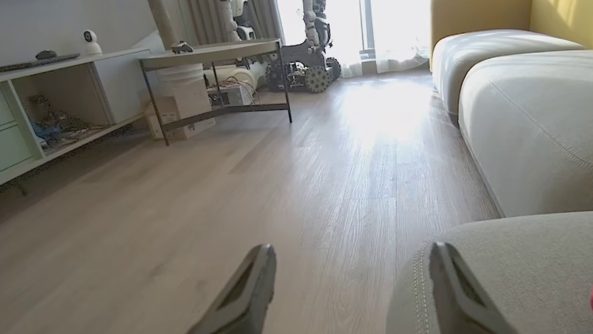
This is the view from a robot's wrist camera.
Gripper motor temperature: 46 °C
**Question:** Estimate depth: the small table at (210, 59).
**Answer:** The depth is 6.6 feet.

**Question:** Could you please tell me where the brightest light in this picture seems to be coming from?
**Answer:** The brightest light comes from the curtained window at the back of the room.

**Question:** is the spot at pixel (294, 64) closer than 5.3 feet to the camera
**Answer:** no

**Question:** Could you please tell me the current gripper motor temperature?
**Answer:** 46 °C

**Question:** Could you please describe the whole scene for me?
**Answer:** This is a low view of a room with a wood-look floor and a pale sofa along the right side. A low table and a cabinet with open shelving stand on the left, and wheeled robotic equipment sits near a bright window at the back. Two dark gripper fingers reach in from the bottom edge.

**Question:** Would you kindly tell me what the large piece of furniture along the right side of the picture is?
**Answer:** It is a sofa with pale, light-coloured cushions.

